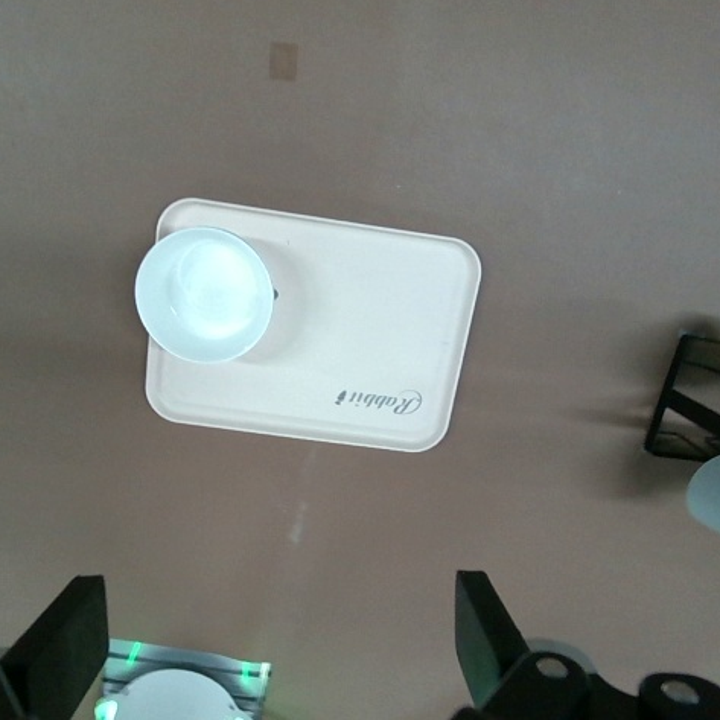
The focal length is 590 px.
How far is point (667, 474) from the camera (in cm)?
63.6
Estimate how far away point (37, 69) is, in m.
0.508
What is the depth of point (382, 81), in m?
0.518
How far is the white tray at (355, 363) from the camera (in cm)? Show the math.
Physical size ≈ 22.0 cm
Edges: (290, 436), (323, 219)
Size in the image = √((323 − 290)² + (436 − 219)²) = 219 px
Depth = focal length × physical size / size in the image = 590 × 22.0 / 219 = 59.3 cm
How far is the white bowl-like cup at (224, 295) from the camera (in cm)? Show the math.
Physical size ≈ 11.8 cm
Edges: (136, 295), (273, 295)
Size in the image = 273 − 136 = 137 px
Depth = focal length × physical size / size in the image = 590 × 11.8 / 137 = 50.8 cm
